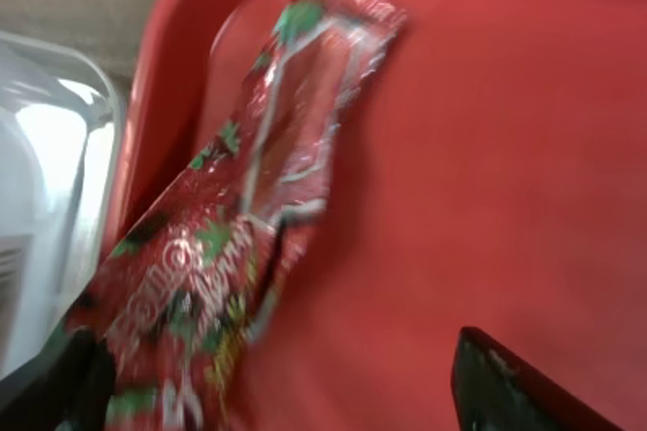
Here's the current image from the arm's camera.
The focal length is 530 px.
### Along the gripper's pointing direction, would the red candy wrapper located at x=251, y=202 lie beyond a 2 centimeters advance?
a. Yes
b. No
a.

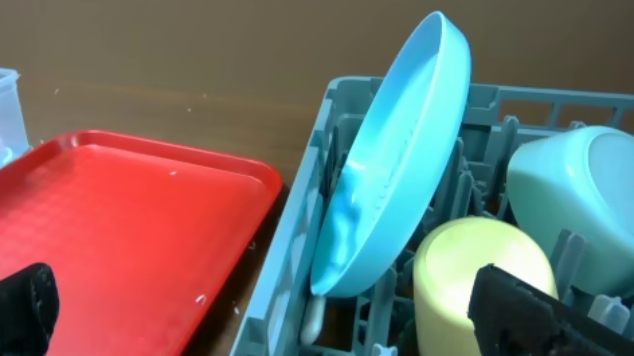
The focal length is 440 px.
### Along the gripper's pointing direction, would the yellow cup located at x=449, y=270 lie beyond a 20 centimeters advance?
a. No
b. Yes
a.

